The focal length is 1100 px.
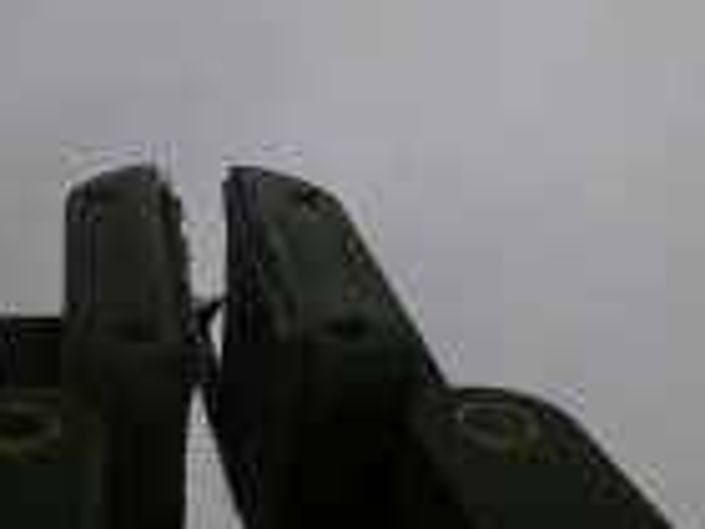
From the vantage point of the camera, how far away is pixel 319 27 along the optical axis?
172 millimetres

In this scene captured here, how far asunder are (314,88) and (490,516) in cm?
11.4

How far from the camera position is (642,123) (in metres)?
0.184

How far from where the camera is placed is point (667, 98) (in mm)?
186

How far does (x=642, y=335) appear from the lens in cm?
18.3

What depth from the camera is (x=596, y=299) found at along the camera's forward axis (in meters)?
0.181

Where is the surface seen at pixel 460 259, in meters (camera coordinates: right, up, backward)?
(0.015, 0.001, -0.176)

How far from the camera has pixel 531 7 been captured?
18.0cm

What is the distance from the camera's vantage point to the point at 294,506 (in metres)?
0.080

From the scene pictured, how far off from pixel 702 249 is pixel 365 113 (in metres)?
0.057

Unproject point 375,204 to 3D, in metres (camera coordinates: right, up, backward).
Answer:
(0.003, 0.009, -0.173)

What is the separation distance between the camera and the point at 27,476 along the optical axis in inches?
2.51

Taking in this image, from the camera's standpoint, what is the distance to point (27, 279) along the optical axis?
15.9 cm

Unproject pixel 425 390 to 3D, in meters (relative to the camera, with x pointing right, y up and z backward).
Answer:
(0.005, -0.009, -0.080)
